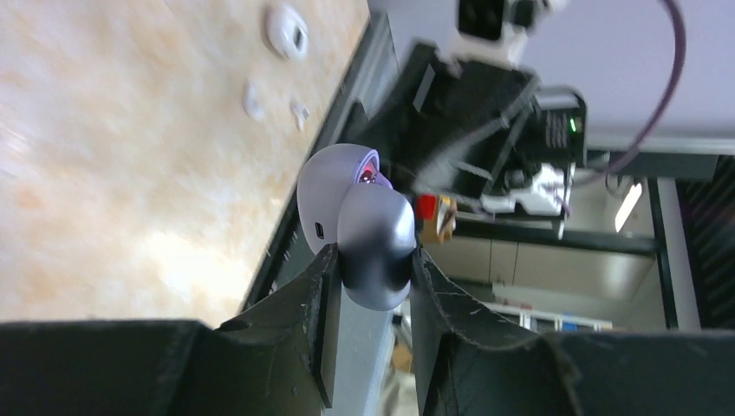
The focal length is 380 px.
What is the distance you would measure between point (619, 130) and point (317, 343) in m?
0.87

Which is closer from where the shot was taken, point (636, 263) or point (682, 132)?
point (682, 132)

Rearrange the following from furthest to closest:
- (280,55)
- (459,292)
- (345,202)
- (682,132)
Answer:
(682,132)
(280,55)
(345,202)
(459,292)

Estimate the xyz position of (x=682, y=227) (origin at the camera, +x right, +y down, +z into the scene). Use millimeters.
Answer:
(3464, 218, 4150)

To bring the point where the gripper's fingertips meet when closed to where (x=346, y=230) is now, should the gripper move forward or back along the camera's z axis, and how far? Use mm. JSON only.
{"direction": "back", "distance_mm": 25}

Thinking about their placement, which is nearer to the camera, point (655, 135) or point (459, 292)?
point (459, 292)

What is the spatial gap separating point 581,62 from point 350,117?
16.90 inches

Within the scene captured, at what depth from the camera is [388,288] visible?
13.1 cm

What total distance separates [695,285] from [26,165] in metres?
5.11

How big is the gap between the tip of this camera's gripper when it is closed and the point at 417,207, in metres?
0.87

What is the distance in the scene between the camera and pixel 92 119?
22.2cm

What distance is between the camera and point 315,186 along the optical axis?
13.6 centimetres

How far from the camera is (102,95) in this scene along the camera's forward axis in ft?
0.74

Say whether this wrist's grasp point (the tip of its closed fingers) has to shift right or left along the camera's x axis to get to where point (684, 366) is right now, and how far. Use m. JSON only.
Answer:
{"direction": "right", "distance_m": 0.027}

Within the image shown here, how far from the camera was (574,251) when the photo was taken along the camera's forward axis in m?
4.49

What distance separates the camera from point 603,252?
4406 millimetres

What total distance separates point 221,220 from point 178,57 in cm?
13.6

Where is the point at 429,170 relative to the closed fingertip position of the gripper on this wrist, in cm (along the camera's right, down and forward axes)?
(3.4, -4.3, 8.3)

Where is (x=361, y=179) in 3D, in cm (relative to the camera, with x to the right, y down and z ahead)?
(-0.4, -1.0, 13.9)

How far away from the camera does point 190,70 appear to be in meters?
0.29

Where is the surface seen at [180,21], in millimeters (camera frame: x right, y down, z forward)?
(-143, -138, 274)

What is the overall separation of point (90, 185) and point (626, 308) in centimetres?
544.4

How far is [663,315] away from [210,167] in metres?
4.98

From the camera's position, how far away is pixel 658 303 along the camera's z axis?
403.8cm

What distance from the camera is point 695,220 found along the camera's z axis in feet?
12.78

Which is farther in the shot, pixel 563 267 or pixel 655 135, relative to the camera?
pixel 563 267

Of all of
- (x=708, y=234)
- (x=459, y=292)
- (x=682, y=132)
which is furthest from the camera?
(x=708, y=234)
